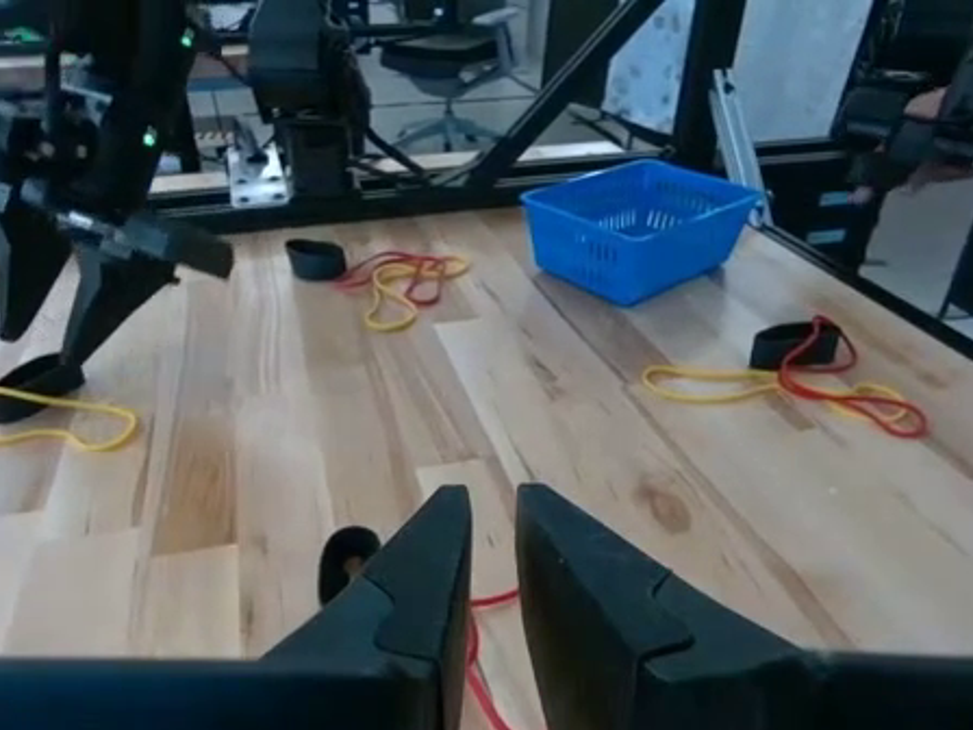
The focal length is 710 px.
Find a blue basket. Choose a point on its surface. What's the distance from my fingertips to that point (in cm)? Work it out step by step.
Where the fingertips would meet: at (499, 521), depth: about 11.0 cm
Blue basket: at (630, 253), depth: about 46.5 cm
Forward = object depth - fingertip depth = 46.5 - 11.0 = 35.5 cm
Right of the fingertips: about 12.0 cm
Down from the fingertips: about -11.5 cm
Straight-line distance = sqrt(forward^2 + right^2 + down^2) = sqrt(35.5^2 + 12.0^2 + (-11.5)^2) = 39.2 cm
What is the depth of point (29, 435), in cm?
38.2
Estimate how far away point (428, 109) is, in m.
3.58
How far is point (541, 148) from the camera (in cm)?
74.3
